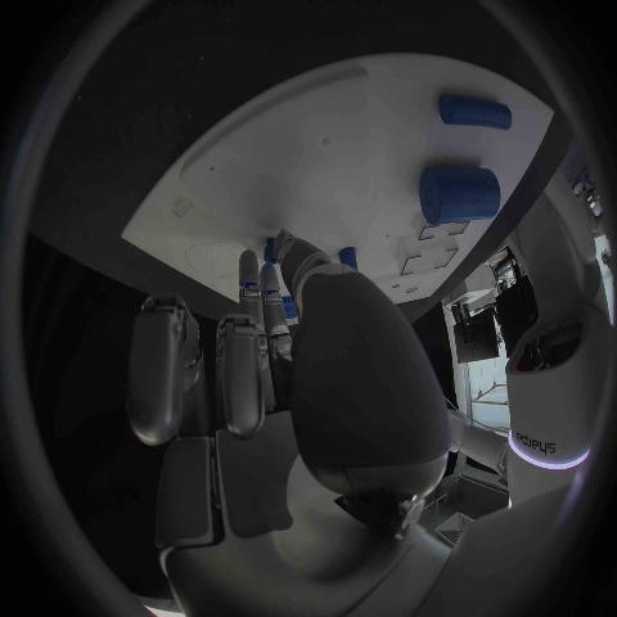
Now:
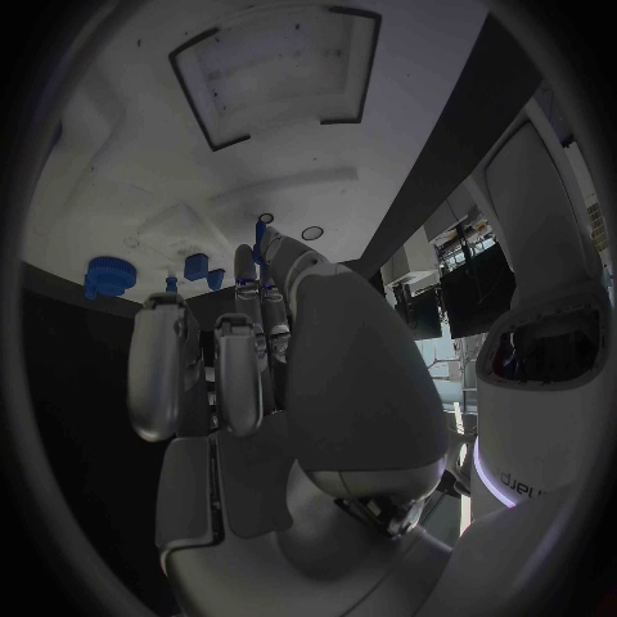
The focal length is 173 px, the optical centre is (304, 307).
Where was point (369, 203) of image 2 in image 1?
[441, 273]
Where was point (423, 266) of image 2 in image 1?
[480, 286]
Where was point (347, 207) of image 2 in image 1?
[431, 277]
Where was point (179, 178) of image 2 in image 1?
[371, 272]
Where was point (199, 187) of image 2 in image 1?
[376, 275]
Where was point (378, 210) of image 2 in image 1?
[445, 274]
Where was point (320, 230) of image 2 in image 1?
[416, 287]
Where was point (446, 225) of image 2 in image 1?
[498, 246]
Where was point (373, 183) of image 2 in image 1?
[445, 267]
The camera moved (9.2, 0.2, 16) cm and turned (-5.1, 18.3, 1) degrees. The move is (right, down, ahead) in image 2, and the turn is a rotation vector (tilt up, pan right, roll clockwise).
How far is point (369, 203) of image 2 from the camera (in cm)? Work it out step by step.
Match in image 1: (441, 273)
Lens distortion: too large to triangulate
Depth by eye ≈ 14.5 cm
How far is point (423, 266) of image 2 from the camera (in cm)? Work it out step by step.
Match in image 1: (480, 286)
Lens distortion: too large to triangulate
Depth by eye ≈ 139.1 cm
